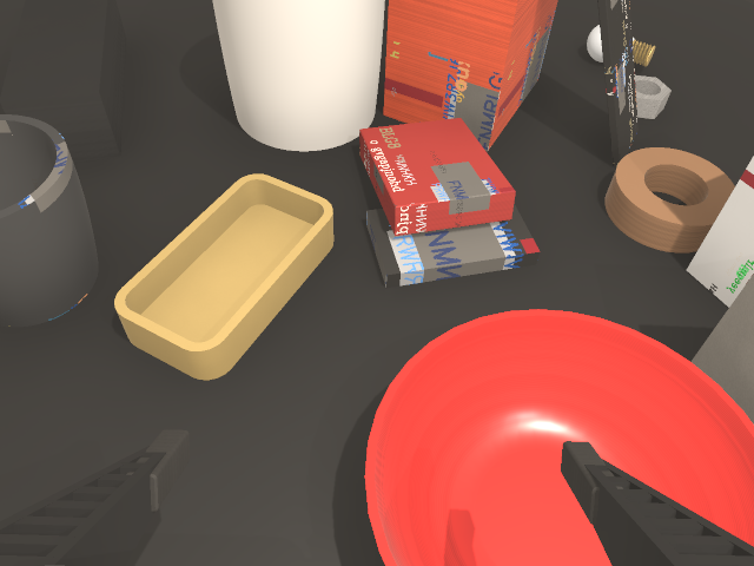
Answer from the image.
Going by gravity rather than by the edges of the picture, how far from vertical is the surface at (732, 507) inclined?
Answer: 35 deg.
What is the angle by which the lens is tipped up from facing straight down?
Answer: 41 deg.
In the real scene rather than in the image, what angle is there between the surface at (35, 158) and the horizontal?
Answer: 87 deg.
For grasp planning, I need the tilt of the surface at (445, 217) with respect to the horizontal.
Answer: 80 deg.
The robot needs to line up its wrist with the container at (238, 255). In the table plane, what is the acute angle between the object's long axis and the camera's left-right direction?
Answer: 61 deg.
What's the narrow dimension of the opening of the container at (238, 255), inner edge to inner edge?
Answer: 5cm.
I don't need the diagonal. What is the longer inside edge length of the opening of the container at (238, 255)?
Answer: 9cm.
